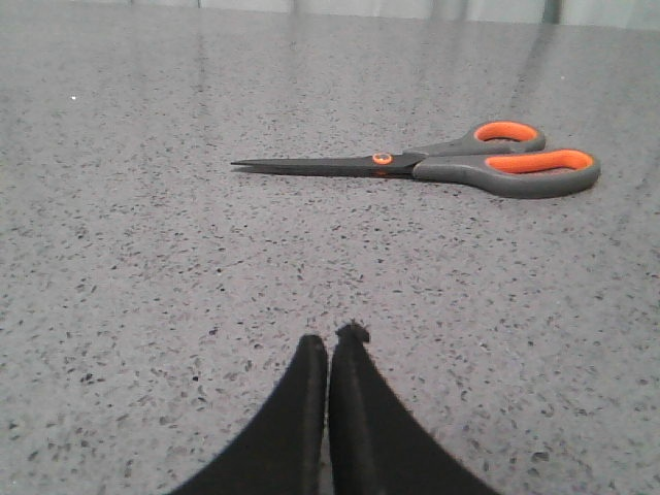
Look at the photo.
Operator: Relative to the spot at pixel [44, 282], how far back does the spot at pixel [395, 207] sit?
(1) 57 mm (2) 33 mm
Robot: 1
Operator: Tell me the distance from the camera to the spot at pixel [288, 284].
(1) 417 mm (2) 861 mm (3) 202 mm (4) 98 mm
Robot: 3
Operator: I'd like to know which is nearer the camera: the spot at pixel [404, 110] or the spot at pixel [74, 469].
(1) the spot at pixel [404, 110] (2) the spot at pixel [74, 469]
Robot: 2
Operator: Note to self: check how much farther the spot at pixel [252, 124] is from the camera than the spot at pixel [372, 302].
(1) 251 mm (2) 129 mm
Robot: 2
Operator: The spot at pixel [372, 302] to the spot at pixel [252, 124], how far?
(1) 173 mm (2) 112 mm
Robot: 1
